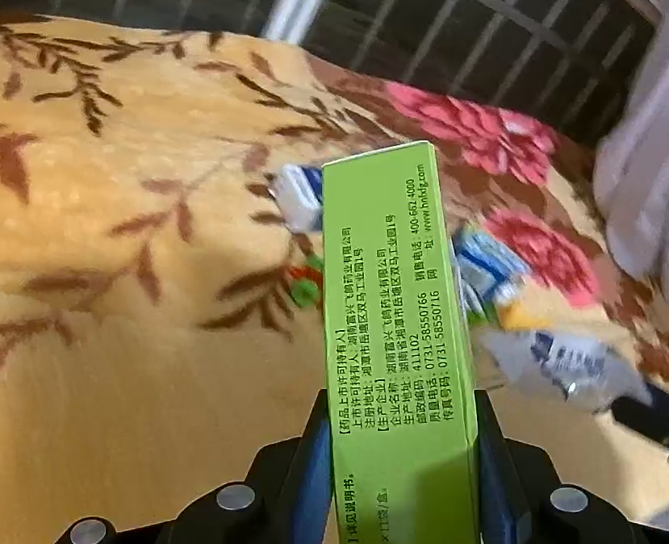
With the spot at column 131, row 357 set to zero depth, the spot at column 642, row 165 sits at 18 inches.
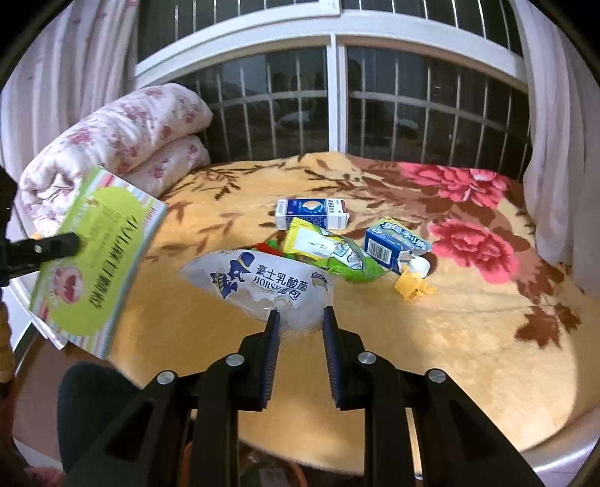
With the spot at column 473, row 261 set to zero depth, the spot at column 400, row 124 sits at 12 inches.
